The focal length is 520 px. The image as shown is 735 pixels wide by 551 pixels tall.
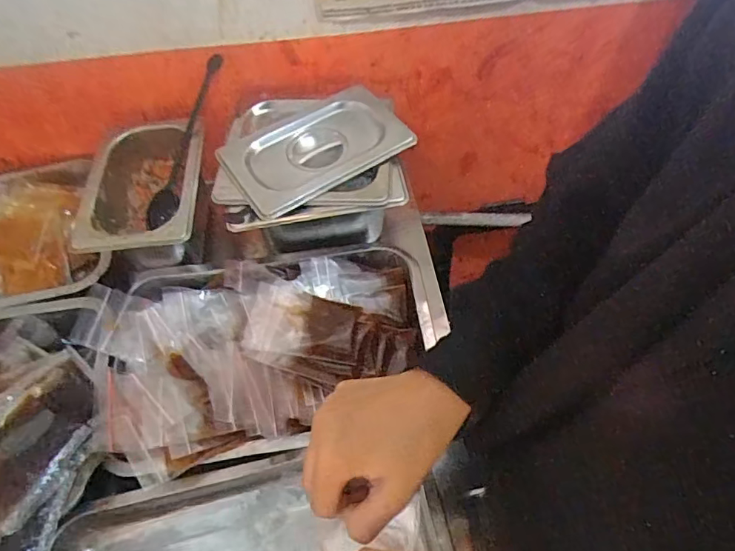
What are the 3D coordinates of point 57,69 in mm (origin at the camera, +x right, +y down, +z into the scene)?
(-310, -206, 538)

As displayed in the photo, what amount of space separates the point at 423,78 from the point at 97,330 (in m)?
0.441

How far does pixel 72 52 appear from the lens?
20.93 inches

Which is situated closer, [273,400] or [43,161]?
[273,400]

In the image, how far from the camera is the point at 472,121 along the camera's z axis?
0.680m

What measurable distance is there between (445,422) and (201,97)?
18.30 inches

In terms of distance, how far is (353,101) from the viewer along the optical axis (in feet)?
1.823

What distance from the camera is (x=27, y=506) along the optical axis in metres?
0.380

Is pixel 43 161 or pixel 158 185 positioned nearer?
pixel 158 185

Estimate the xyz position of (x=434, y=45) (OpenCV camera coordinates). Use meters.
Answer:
(0.075, -0.257, 0.580)

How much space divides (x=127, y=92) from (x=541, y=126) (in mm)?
513

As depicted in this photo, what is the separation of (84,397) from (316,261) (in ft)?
0.746

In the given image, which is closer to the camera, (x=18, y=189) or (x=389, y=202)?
(x=389, y=202)

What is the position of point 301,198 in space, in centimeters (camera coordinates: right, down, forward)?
(-6.1, -7.2, 49.4)

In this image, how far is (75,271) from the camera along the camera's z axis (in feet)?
1.890

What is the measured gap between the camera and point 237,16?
1.716ft

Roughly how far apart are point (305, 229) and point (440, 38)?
260 mm

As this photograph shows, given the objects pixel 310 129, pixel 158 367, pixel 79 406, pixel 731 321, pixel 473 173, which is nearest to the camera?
pixel 731 321

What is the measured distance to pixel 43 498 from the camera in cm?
39.3

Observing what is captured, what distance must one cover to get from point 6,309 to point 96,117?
229mm

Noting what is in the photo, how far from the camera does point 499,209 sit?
800mm

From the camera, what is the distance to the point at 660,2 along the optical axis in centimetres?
58.5

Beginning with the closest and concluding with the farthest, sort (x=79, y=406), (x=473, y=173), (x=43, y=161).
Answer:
(x=79, y=406)
(x=43, y=161)
(x=473, y=173)
